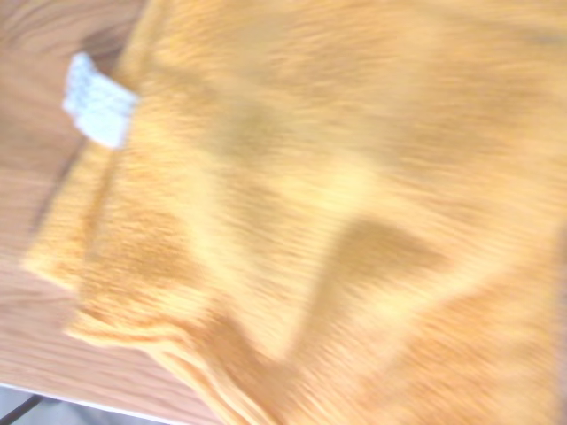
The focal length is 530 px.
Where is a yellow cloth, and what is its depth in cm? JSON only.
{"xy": [322, 226], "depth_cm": 18.5}
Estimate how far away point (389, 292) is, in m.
0.18
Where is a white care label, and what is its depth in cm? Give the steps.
Location: (101, 106)
Opposite edges: (77, 126), (114, 81)
Apparent span = sqrt((114 - 77)^2 + (126 - 81)^2) = 58 px
Real span ≈ 2.5 cm
Depth = focal length * real span / apparent span = 530 * 2.5 / 58 = 22.8 cm
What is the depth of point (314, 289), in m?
0.19
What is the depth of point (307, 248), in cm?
18.6
